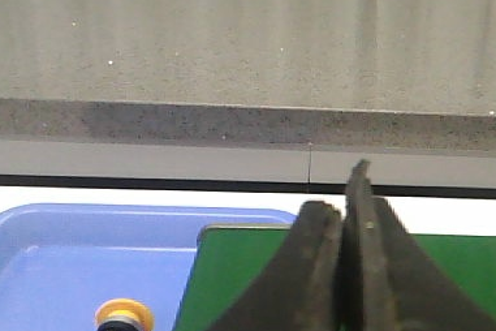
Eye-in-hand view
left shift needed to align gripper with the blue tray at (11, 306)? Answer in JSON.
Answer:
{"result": true}
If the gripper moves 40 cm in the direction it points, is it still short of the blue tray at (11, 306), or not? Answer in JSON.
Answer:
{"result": false}
